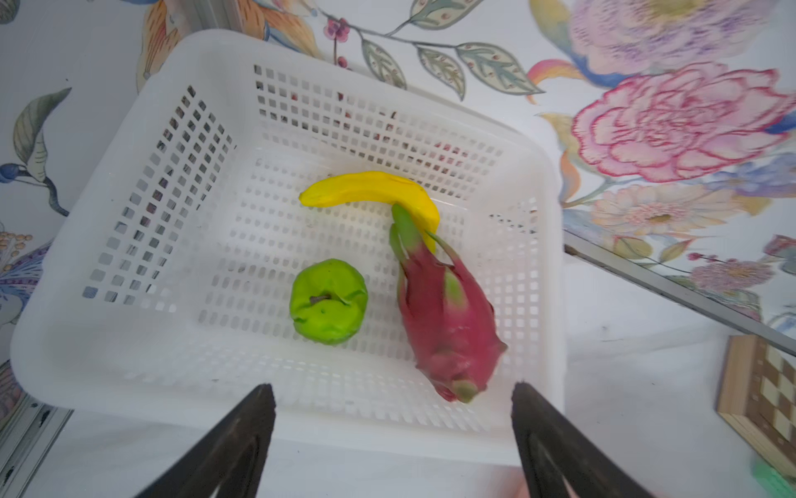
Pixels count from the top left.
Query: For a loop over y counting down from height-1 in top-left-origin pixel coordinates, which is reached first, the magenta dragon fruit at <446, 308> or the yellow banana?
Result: the magenta dragon fruit
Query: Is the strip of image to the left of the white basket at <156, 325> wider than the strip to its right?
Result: no
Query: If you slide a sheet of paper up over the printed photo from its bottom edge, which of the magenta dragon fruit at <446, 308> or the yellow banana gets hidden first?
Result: the magenta dragon fruit
